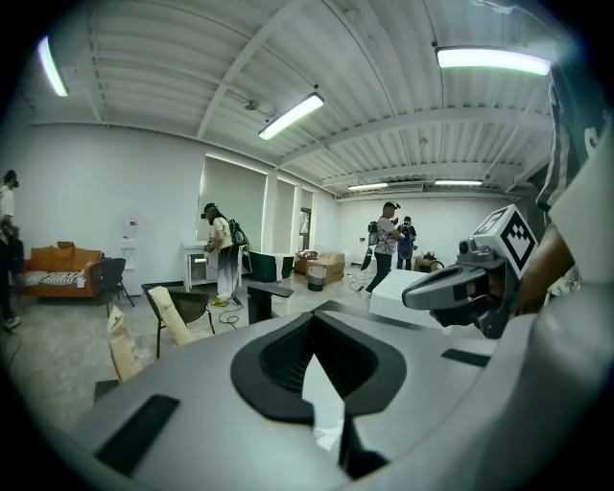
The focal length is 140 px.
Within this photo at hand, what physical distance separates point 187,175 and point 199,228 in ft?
3.344

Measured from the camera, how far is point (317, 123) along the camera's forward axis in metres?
2.016

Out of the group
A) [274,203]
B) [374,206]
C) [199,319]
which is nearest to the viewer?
[199,319]

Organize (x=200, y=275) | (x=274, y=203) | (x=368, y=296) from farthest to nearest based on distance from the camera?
(x=274, y=203) > (x=368, y=296) > (x=200, y=275)

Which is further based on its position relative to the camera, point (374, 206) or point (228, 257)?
point (374, 206)

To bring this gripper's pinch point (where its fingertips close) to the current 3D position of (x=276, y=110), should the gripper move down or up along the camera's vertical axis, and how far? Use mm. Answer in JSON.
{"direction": "up", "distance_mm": 1764}

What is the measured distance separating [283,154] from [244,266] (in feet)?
9.005

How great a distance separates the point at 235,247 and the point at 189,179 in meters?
1.716

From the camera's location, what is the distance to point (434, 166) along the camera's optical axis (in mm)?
2516

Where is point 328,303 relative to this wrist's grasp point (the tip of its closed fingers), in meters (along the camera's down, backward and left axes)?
(0.226, -0.509, -0.078)

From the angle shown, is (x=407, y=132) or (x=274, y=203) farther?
(x=274, y=203)

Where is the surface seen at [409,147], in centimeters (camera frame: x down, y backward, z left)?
(-186.8, -223.0, -196.9)

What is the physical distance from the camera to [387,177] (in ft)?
12.587

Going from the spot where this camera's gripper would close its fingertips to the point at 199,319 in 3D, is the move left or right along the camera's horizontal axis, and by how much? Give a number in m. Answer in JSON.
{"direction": "left", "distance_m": 1.298}

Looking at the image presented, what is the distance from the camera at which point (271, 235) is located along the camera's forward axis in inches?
144.10

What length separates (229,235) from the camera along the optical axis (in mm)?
1808

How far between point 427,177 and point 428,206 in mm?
994

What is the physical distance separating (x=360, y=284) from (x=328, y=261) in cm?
93.2

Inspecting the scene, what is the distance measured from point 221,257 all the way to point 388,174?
3.998 meters

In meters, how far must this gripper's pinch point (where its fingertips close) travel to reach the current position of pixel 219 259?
2.093

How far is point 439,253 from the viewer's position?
3.594 metres

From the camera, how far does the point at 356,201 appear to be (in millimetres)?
5309

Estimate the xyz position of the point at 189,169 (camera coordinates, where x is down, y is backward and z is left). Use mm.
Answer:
(-1341, -2065, 2223)

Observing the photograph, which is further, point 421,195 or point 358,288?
point 421,195

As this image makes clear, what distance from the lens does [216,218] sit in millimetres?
1783

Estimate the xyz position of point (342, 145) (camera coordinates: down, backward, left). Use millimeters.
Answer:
(-1948, -2581, -656)

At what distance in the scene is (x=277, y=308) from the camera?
6.288 ft
